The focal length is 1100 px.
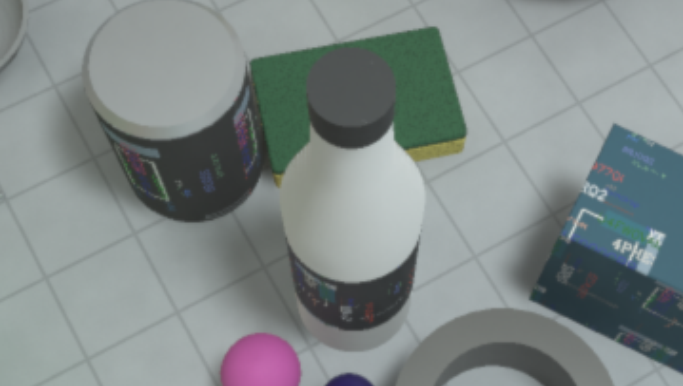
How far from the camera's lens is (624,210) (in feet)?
1.615

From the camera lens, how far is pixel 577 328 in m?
0.573

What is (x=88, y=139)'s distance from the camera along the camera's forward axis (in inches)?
24.41

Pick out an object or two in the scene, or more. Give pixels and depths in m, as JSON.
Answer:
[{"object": "can", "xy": [175, 107], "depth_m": 0.503}]

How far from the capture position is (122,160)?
1.800 ft
